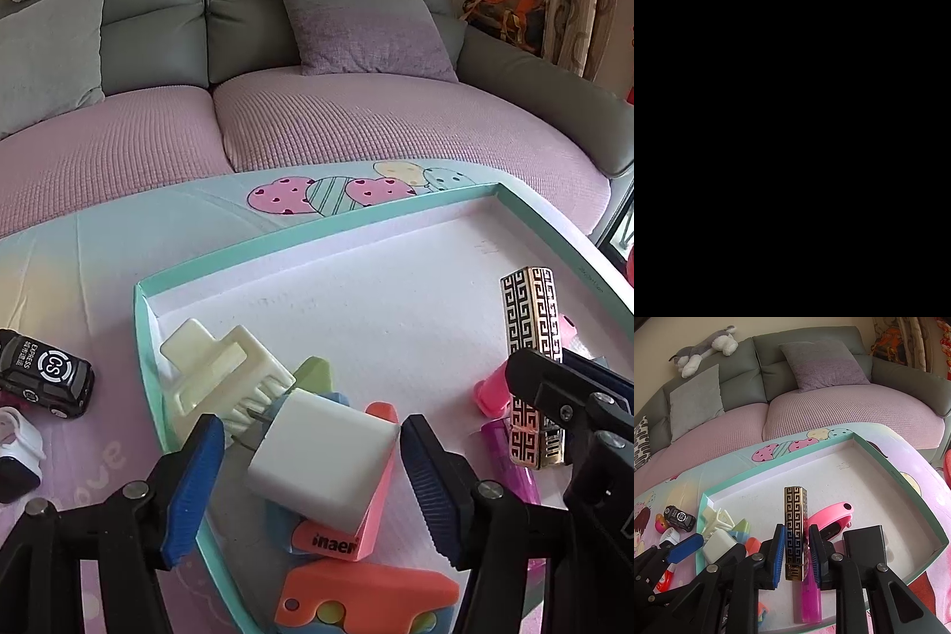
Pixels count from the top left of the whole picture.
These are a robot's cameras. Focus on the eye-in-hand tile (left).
Report the depth value at the cartoon-printed tablecloth at (24, 280).
Answer:
210 mm
closer to camera: the smooth white cube charger at (329, 462) or the black toy car at (35, 372)?
Answer:
The smooth white cube charger
how far past the surface at (247, 567) is the surface at (204, 223), depth-wise
Answer:
136 mm
Please estimate how far the surface at (430, 487) lies from the surface at (452, 332).
Answer:
130 mm
Distance from camera to the surface at (95, 484) minus distance to the surface at (430, 487): what is it?
Answer:
51 mm
So how far away from us is the surface at (434, 49) in this picture?
Answer:
645 mm
